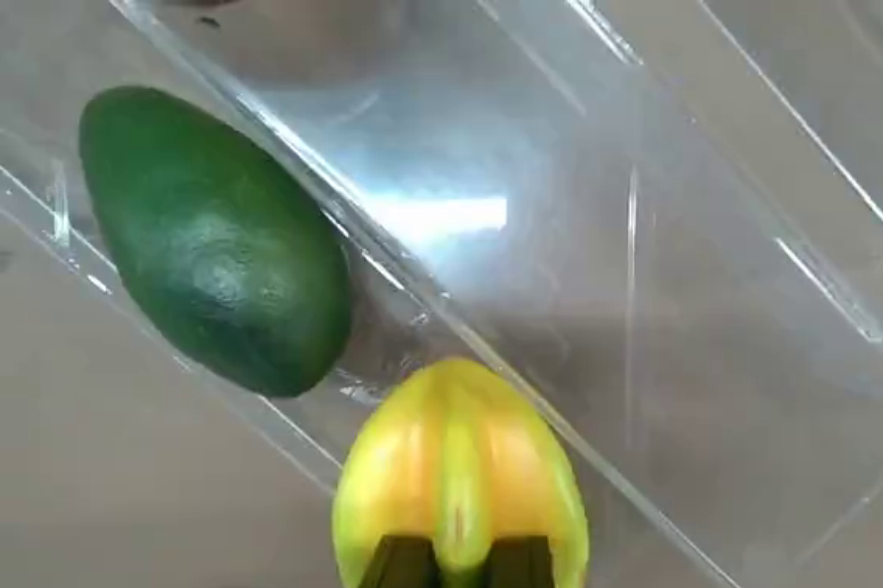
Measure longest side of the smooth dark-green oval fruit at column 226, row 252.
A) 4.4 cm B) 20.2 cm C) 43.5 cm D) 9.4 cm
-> D
